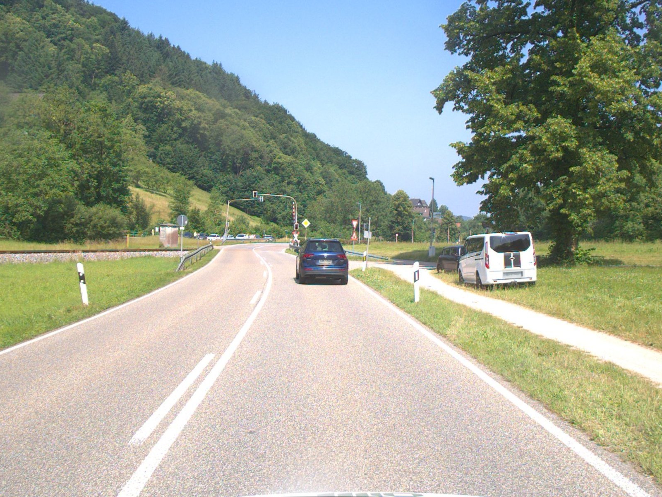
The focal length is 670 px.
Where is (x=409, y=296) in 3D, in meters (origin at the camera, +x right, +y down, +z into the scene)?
(2.13, 1.23, 18.03)

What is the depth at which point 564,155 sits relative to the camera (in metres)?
33.6

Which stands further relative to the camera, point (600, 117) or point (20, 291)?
point (600, 117)

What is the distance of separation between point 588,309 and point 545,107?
20761 millimetres

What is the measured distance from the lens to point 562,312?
1519 centimetres

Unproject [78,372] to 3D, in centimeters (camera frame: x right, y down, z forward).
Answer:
(-308, 144, 820)

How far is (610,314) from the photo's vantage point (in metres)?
14.3

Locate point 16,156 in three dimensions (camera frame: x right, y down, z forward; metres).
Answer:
(-33.49, -9.35, 71.30)

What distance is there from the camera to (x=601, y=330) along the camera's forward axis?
12833 millimetres

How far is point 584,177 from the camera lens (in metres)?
31.0

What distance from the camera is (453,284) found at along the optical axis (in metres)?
26.2

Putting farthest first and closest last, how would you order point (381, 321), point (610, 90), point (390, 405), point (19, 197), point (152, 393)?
point (19, 197) → point (610, 90) → point (381, 321) → point (152, 393) → point (390, 405)

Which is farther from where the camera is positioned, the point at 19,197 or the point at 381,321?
the point at 19,197

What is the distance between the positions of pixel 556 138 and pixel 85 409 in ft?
95.3

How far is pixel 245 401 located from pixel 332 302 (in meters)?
11.2

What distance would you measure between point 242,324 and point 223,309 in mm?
3157

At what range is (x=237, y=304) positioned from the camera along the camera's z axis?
1725 cm

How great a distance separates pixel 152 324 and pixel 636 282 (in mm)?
15638

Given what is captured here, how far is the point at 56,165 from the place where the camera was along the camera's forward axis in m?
75.1

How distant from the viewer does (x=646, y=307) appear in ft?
46.8

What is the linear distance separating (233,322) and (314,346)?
343 cm

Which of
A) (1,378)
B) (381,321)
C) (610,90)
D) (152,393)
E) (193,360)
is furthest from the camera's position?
(610,90)
